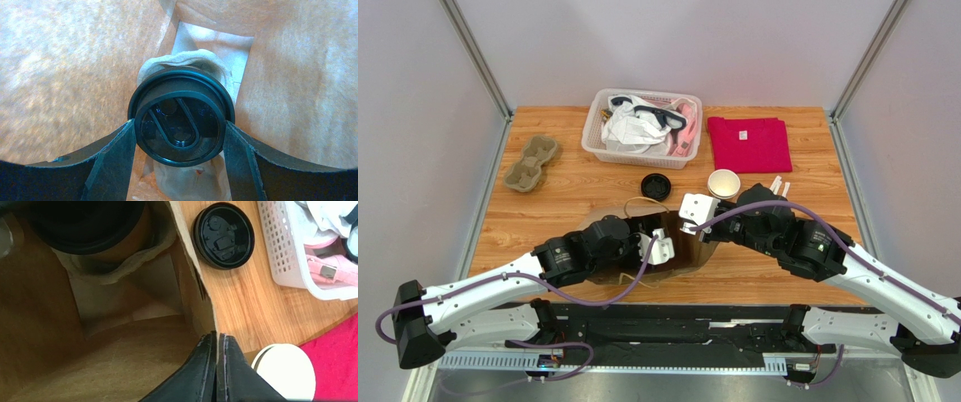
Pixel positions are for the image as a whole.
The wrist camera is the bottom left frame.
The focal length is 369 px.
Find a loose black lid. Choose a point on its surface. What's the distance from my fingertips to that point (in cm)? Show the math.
Where the fingertips would meet: at (214, 342), depth ~ 14.9 cm
Loose black lid: at (224, 236), depth ~ 50.6 cm
Ahead = object depth - fingertip depth = 50.6 - 14.9 = 35.7 cm
Right of the fingertips ~ 1.1 cm
Down from the fingertips ~ -10.5 cm
Straight-line distance = sqrt(ahead**2 + right**2 + down**2) = sqrt(35.7**2 + 1.1**2 + (-10.5)**2) = 37.2 cm
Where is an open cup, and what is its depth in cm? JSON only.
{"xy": [284, 369], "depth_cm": 41.7}
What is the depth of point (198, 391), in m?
0.088
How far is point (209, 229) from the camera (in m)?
0.497
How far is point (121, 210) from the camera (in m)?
0.250
